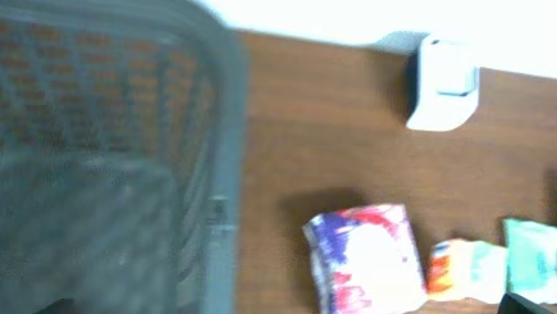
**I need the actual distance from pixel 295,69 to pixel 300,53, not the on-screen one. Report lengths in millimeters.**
33 mm

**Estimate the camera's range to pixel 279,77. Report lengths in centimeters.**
63.3 cm

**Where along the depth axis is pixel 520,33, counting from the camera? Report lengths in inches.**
26.4 in

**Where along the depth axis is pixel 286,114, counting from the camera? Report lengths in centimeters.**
61.1 cm

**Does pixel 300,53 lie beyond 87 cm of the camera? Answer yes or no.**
No

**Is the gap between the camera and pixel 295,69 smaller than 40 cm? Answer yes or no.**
No

